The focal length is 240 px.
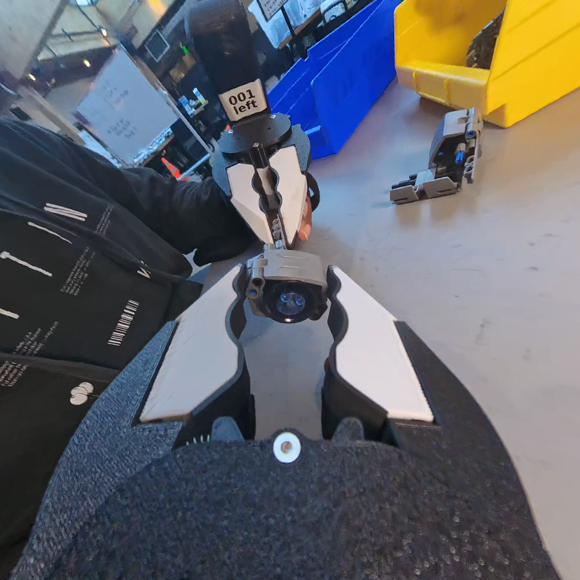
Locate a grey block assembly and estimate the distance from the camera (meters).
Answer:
[291, 282], 0.124 meters

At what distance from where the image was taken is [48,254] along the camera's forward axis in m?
0.216

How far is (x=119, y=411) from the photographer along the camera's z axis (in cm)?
6.2

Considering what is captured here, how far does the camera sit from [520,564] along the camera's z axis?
40 millimetres

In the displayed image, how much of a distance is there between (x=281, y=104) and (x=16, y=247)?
0.527 m

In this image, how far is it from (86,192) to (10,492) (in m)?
0.282

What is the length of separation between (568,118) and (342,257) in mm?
205

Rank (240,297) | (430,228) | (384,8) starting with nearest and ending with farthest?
(240,297)
(430,228)
(384,8)

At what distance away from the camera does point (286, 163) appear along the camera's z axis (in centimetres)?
20.6

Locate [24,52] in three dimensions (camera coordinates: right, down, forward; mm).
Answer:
(-4012, -3579, 3670)

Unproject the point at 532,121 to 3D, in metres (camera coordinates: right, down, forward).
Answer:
(0.212, -0.148, 0.213)

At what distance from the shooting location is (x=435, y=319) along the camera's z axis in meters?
0.163

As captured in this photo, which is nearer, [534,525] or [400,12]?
[534,525]

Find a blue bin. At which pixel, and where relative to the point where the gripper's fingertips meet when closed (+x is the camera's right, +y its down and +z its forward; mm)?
(339, 81), offset (71, -288, 200)

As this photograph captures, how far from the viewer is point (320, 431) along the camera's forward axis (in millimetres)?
163

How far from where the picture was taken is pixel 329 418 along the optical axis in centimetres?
16.2

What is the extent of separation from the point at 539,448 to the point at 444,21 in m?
0.456

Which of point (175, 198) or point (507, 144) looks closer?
point (507, 144)

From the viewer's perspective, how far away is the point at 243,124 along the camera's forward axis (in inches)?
9.48
